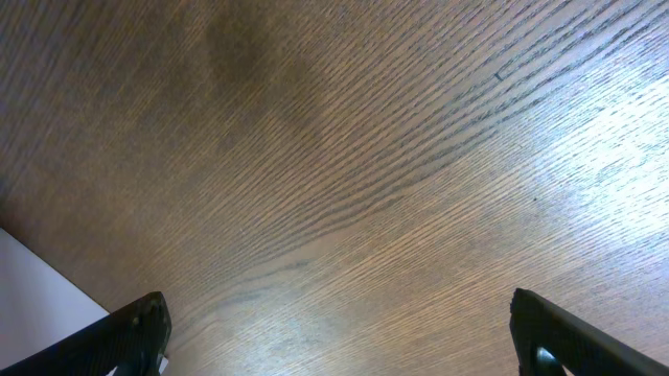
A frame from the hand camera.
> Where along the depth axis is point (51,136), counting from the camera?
I'd estimate 20.9 cm.
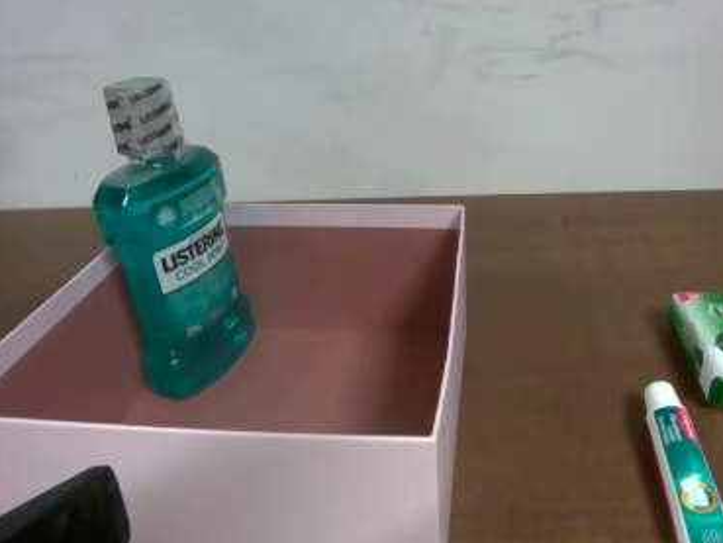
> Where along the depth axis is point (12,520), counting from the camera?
I'd estimate 8.0 cm.
